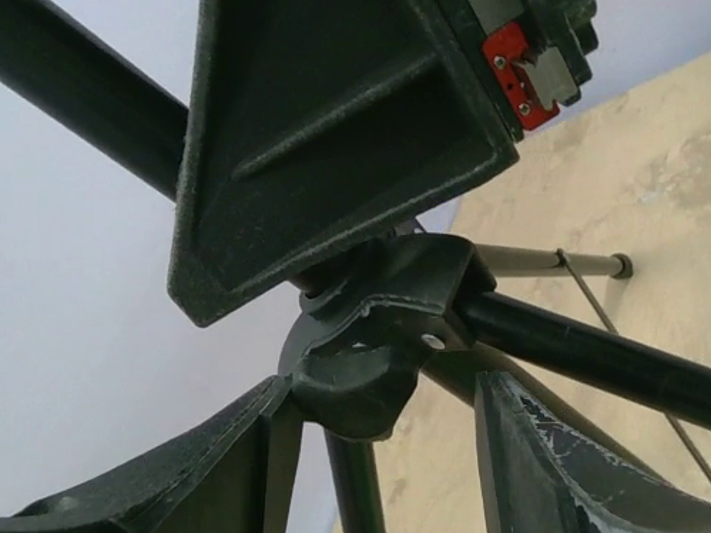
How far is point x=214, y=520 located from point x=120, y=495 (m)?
0.014 meters.

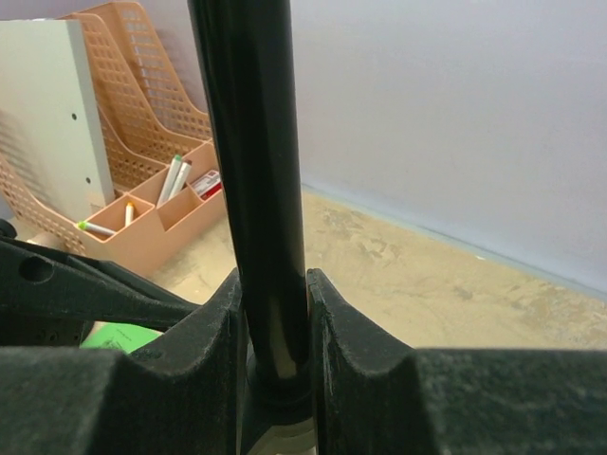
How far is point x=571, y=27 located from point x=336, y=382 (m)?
0.450 meters.

